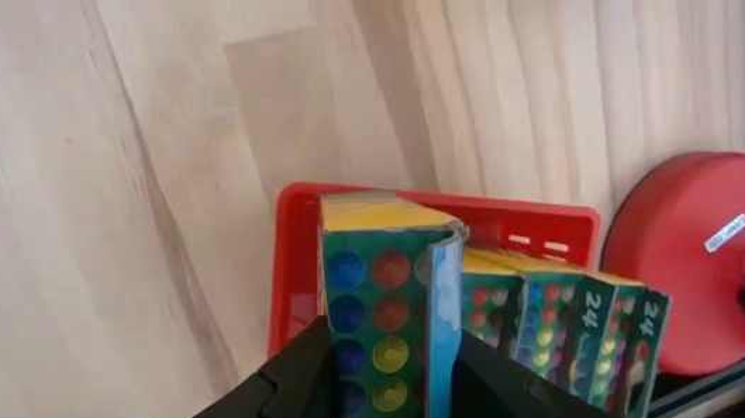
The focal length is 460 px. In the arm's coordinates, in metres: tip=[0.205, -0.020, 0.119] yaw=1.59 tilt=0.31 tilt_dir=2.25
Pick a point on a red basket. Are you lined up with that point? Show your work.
Red basket: pixel (549, 231)
Going straight down, the gripper lands at: (390, 334)
Offset right in the image ≈ 0.109 m
Offset up in the image ≈ 0.011 m
Image right, in the arm's axes = (cos(yaw), sin(yaw)) = (cos(1.59), sin(1.59)) = (-0.019, 1.000)
Image up, in the arm's axes = (-sin(yaw), cos(yaw)) = (-1.000, -0.019)
Move = offset right × image right + offset up × image up = 0.109 × (-0.019, 1.000) + 0.011 × (-1.000, -0.019) = (-0.013, 0.109) m
Target = tip + move = (0.205, -0.020) + (-0.013, 0.109) = (0.192, 0.089) m
Distance to move = √((-0.013)² + 0.109²) = 0.110 m
Lined up (within 0.02 m)? 0.110 ≥ 0.02, so no
